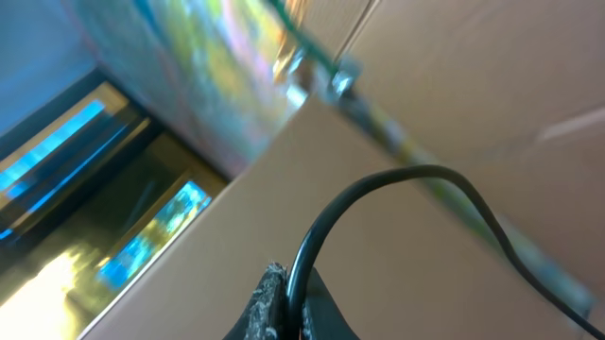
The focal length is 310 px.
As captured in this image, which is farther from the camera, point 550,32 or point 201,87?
point 201,87

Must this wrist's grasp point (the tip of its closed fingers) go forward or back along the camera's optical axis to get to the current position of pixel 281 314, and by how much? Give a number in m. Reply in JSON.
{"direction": "back", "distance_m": 0.027}

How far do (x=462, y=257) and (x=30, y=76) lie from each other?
9.345 ft

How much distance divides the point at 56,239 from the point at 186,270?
2781 millimetres

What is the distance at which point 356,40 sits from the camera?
0.513 meters

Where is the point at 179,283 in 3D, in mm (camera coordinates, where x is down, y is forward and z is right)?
(189, 502, -198)

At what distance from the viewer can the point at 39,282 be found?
2.444 meters

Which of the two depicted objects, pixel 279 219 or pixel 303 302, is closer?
pixel 303 302

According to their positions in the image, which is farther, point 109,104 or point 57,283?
point 109,104

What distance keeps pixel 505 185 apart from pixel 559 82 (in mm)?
236

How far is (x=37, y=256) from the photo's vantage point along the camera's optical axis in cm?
248.4

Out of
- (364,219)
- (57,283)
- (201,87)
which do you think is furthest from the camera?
(57,283)

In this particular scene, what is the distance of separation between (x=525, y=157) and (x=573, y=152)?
6.1 centimetres

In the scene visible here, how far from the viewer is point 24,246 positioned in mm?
2477

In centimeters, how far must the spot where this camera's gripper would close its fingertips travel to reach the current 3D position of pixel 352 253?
49.8

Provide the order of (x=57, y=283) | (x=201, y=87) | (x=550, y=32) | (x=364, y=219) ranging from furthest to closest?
(x=57, y=283) > (x=201, y=87) > (x=364, y=219) > (x=550, y=32)

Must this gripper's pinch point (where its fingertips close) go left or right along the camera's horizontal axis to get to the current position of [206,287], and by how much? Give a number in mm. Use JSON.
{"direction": "left", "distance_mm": 155}

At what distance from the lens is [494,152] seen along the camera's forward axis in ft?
1.674

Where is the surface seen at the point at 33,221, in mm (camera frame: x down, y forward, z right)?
(440, 2527, -2217)

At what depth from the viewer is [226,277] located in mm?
517

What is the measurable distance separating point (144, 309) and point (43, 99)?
2721mm

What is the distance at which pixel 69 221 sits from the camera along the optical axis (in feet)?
8.505

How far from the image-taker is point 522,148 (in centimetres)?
47.1

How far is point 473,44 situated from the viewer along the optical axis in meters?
0.398

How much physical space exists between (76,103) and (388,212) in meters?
3.086

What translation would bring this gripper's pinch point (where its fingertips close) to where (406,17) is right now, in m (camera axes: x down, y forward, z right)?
(-0.247, 0.331, 0.150)

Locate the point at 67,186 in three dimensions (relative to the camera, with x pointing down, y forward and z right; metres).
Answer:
(0.155, 2.645, -2.023)
